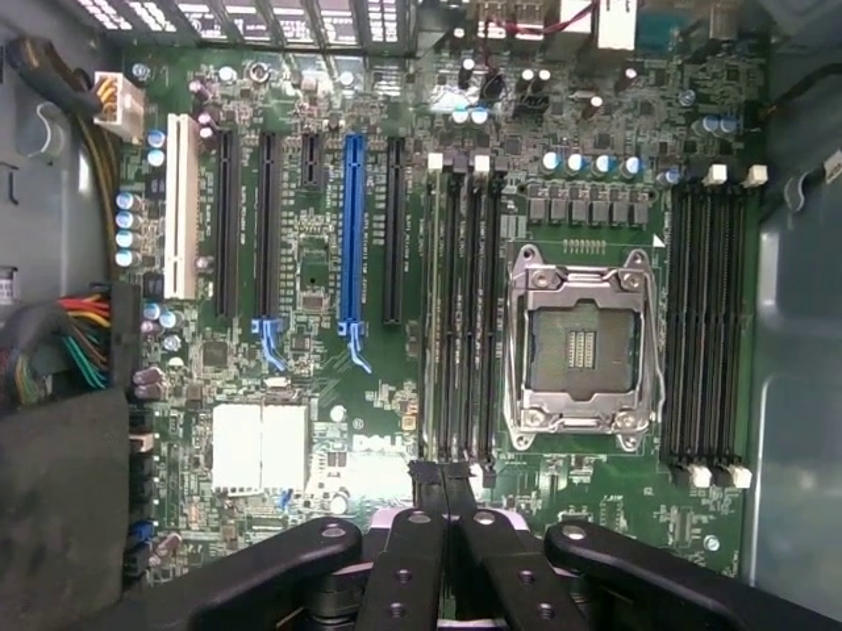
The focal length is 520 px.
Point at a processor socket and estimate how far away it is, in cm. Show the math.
Position in the image: (583, 367)
Opposite edges: (582, 433), (586, 267)
Size in the image = sqrt((586 - 582)**2 + (433 - 267)**2) = 166 px
True size ~ 8.3 cm
Depth = focal length * true size / size in the image = 520 * 8.3 / 166 = 26.0 cm
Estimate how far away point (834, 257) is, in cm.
22.2
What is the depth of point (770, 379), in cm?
25.6
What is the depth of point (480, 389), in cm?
26.0
